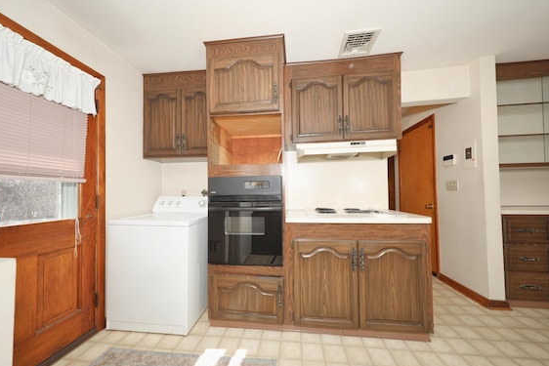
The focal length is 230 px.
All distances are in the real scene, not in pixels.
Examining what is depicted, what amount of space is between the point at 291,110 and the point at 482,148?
190cm

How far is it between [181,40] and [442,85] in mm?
2590

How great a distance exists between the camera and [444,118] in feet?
9.18

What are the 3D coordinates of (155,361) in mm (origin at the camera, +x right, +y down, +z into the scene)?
(-780, 1179, 1498)

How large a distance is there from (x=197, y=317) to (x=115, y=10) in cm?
243

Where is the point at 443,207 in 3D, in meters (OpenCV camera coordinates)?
(2.08, 0.31, 2.83)

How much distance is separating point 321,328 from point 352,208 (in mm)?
1210

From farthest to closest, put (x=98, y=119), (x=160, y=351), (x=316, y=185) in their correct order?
(x=316, y=185), (x=98, y=119), (x=160, y=351)

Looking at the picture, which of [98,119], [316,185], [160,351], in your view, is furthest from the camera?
[316,185]

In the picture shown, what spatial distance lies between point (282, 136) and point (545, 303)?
2.95 metres

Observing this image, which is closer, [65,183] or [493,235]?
[65,183]

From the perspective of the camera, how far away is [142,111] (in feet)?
8.05

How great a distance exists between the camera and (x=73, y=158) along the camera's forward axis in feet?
5.53

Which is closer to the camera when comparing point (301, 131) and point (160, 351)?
point (160, 351)

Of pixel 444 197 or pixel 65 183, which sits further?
pixel 444 197

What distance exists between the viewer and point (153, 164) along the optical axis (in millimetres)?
2611

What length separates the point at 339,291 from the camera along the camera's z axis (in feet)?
5.77

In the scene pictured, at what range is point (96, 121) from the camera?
1883mm

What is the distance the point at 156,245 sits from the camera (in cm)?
182

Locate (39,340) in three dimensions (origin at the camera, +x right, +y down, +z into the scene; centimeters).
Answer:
(-146, 98, 143)

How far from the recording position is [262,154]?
2547 mm

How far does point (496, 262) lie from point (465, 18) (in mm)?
2146

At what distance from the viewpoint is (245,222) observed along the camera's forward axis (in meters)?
1.91
